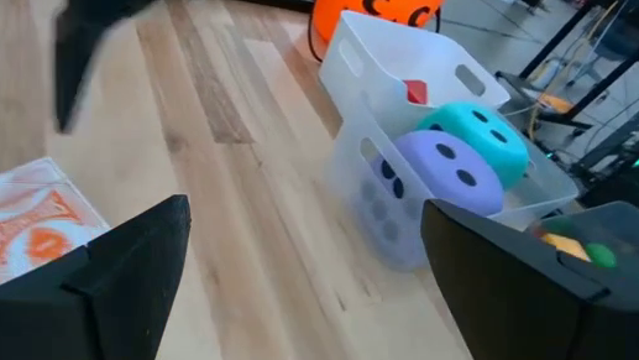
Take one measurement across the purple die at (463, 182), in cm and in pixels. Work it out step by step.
Real span ≈ 8.0 cm
Opposite edges: (422, 130), (489, 214)
Apparent span = √((489 - 422)² + (214 - 130)²) = 107 px
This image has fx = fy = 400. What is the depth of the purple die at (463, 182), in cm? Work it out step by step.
Depth = focal length · real span / apparent span = 400 · 8.0 / 107 = 29.9 cm
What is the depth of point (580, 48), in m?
3.378
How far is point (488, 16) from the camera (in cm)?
464.6
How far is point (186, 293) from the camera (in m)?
0.247
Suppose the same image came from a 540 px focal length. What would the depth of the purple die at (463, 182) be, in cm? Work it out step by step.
Depth = focal length · real span / apparent span = 540 · 8.0 / 107 = 40.4 cm
